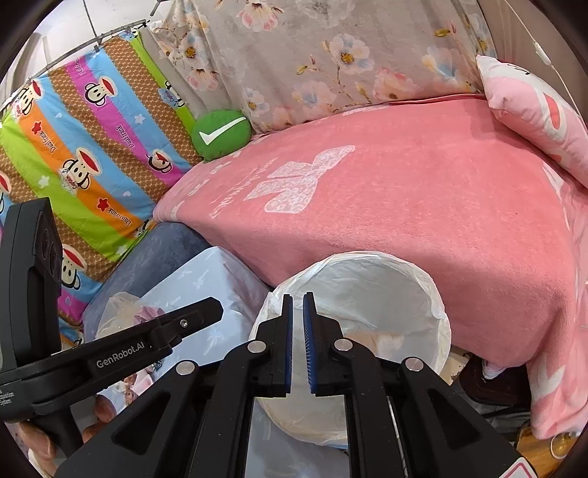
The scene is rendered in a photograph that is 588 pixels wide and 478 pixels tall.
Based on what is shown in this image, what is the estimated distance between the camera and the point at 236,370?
0.07 meters

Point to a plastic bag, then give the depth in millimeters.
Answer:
[389, 286], 309 millimeters

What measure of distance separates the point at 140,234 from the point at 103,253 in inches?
9.34

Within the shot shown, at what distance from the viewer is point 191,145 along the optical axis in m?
1.14

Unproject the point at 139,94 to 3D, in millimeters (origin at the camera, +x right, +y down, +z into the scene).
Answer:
(-830, -810, 781)

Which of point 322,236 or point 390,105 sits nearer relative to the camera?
point 322,236

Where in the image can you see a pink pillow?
(533,121)

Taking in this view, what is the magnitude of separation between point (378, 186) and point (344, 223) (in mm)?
99

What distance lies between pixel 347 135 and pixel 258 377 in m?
0.65

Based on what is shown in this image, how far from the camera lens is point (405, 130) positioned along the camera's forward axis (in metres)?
0.47

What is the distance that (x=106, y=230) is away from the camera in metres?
0.82

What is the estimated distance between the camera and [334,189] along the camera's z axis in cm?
41.5

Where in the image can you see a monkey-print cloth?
[81,147]

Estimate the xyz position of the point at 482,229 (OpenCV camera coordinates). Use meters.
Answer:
(0.232, -0.021, 0.212)

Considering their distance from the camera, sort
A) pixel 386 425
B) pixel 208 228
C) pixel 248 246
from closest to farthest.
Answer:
pixel 386 425
pixel 248 246
pixel 208 228

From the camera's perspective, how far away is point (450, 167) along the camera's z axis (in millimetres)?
309

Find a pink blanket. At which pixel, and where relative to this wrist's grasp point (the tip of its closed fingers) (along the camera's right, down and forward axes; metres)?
(404, 206), offset (0.158, -0.096, 0.175)

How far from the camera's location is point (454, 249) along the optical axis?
0.22 metres

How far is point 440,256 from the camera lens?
0.23 meters

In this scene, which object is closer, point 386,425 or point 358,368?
point 386,425

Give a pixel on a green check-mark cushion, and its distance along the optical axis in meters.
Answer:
(220, 134), 1.098 meters

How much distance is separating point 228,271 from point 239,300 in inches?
3.57
